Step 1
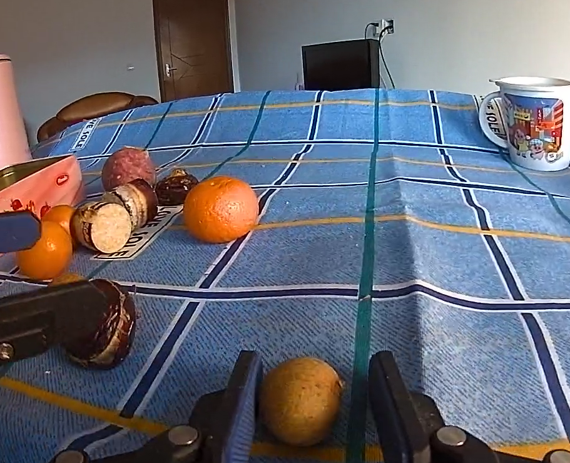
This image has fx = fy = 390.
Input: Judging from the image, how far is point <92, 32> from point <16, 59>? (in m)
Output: Close to 0.93 meters.
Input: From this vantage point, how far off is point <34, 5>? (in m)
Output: The camera is 3.08 meters from point <34, 5>.
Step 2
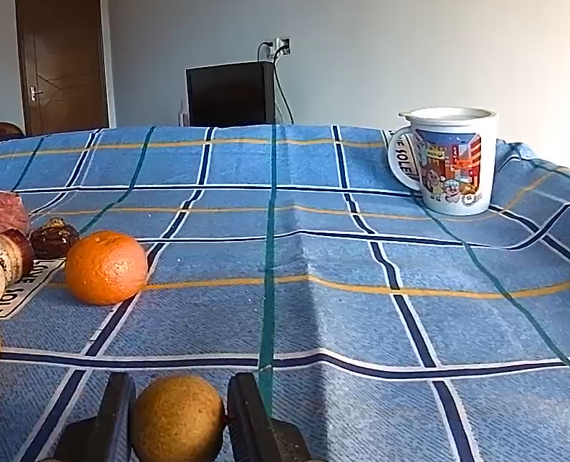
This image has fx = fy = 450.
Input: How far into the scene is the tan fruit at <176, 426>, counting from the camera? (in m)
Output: It's 0.09 meters away.
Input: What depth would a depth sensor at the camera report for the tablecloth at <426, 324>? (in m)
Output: About 0.22 meters from the camera.
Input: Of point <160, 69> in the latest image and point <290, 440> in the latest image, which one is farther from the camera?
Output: Point <160, 69> in the latest image is further away.
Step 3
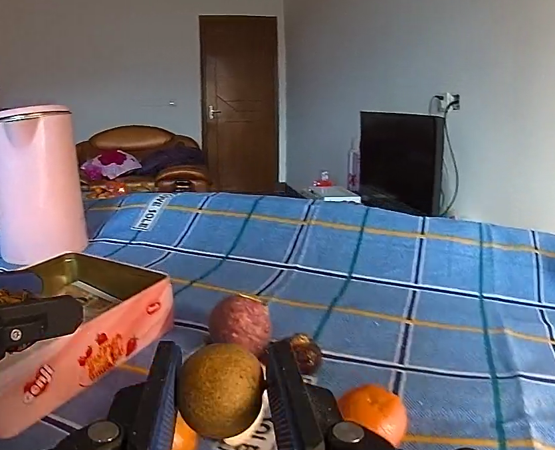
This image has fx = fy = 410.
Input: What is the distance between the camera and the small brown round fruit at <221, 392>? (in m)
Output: 0.09 meters or so.
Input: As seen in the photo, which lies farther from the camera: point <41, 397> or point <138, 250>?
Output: That would be point <138, 250>.
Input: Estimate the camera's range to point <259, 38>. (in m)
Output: Maybe 4.33 meters.
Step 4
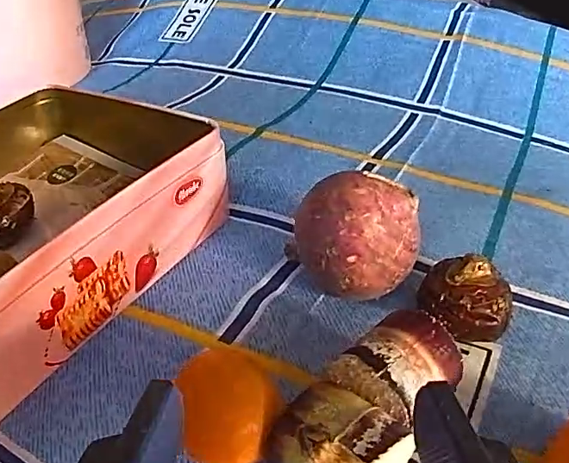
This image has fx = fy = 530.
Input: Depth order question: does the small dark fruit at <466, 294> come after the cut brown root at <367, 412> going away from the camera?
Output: Yep
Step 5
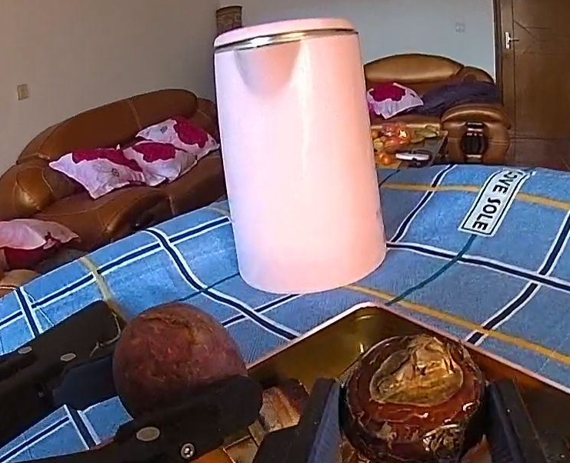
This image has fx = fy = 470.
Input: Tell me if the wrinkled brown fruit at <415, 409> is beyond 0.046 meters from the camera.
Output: Yep
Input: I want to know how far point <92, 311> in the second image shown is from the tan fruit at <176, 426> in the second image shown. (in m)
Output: Estimated: 0.15 meters.
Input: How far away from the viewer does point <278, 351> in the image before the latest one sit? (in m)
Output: It's roughly 0.19 meters from the lens.
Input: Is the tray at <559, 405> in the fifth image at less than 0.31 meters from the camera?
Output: Yep
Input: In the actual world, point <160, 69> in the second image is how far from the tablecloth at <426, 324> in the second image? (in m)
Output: I'd say 3.24 meters.
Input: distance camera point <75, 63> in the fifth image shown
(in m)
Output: About 2.90 meters from the camera.
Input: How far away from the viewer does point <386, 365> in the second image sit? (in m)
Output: The depth is 0.19 meters.
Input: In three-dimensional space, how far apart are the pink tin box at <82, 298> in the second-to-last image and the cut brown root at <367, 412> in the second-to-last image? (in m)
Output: It comes to 0.11 meters.
